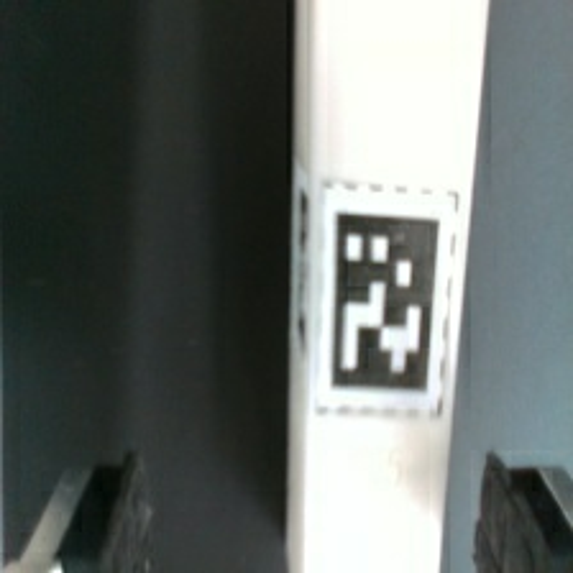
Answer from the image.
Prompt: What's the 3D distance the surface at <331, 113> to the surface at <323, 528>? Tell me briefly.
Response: The straight-line distance between the surface at <331, 113> and the surface at <323, 528> is 6.2 centimetres.

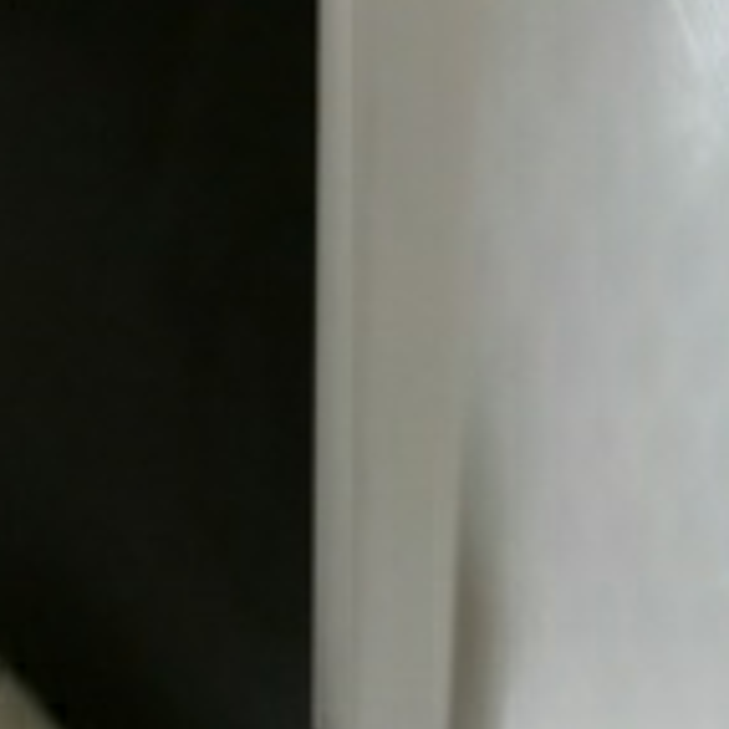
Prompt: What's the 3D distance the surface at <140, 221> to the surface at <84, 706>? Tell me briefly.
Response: The straight-line distance between the surface at <140, 221> and the surface at <84, 706> is 6.2 centimetres.

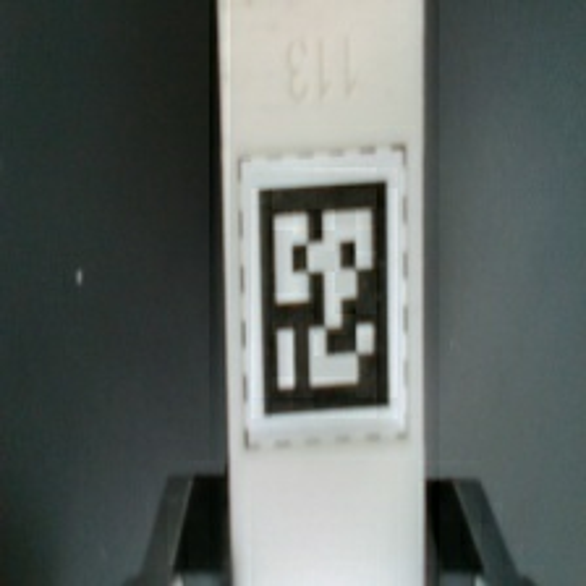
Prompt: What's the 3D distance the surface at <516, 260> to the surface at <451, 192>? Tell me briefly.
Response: The straight-line distance between the surface at <516, 260> and the surface at <451, 192> is 2.5 centimetres.

